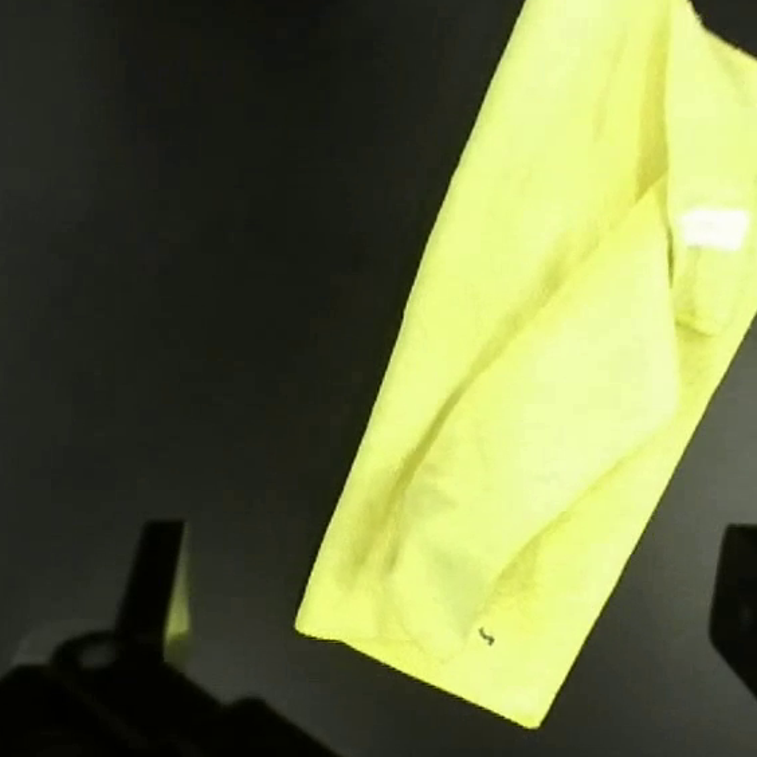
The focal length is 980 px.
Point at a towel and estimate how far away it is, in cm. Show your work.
Position in the image: (650, 150)
Endpoints: (435, 685), (709, 33)
Apparent size = √((709 − 435)² + (685 − 33)²) = 707 px
Real size ≈ 31.4 cm
Depth = focal length × real size ÷ apparent size = 980 × 31.4 ÷ 707 = 43.5 cm
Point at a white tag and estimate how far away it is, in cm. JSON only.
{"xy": [716, 228], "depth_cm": 41.9}
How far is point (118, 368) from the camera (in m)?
0.457
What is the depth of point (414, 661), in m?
0.478
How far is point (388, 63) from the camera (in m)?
0.428
